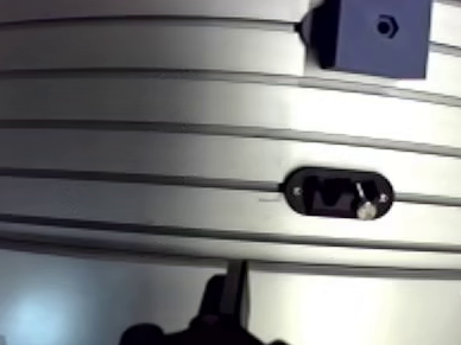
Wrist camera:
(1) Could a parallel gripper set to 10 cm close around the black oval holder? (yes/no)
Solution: Yes.
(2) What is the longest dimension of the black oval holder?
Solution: Approximately 10.9 cm.
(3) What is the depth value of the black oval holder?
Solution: Approximately 41.4 cm.
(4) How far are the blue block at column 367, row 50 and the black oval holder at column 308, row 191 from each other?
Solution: Approximately 14.2 cm.
